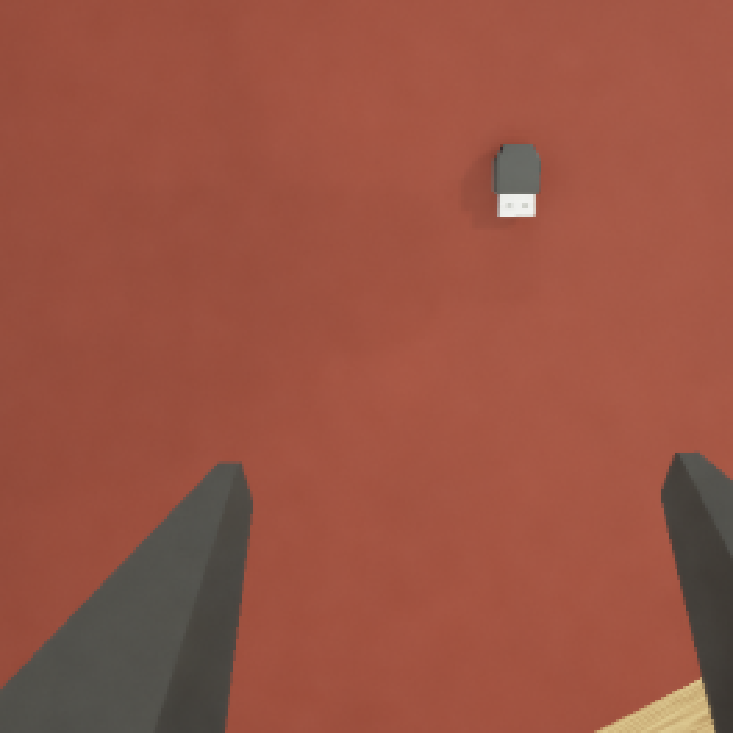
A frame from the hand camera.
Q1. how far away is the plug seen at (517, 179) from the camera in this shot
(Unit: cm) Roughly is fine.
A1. approx. 27cm

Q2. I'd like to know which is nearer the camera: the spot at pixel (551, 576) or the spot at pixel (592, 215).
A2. the spot at pixel (592, 215)

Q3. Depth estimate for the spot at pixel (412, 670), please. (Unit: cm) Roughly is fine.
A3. approx. 35cm

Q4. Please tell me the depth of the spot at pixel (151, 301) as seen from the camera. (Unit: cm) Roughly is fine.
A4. approx. 30cm

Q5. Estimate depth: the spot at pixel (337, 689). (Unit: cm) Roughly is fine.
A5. approx. 36cm

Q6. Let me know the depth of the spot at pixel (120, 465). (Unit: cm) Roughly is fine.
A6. approx. 33cm

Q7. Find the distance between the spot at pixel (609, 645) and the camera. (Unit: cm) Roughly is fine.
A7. approx. 34cm

